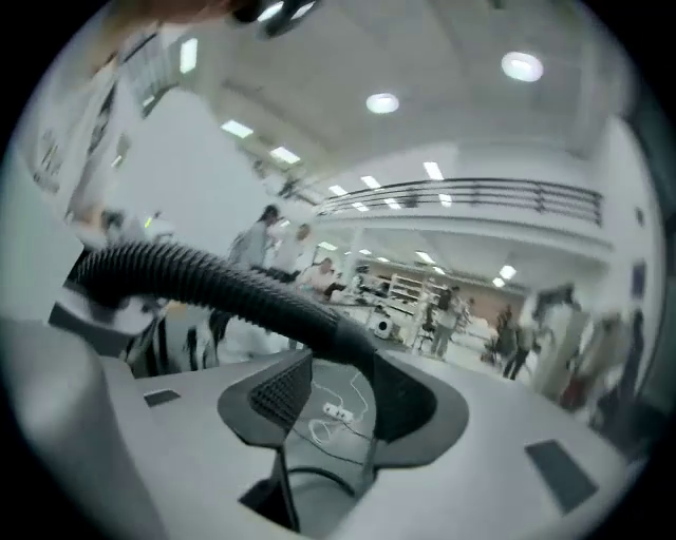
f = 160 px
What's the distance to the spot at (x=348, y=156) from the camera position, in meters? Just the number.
5.252
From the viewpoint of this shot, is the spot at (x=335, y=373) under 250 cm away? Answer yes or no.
yes
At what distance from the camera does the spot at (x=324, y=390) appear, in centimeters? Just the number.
133.9
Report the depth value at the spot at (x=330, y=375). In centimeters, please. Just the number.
159.1
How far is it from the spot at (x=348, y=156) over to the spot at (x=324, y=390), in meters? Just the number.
6.839
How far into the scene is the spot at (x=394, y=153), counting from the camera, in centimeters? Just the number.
432.3
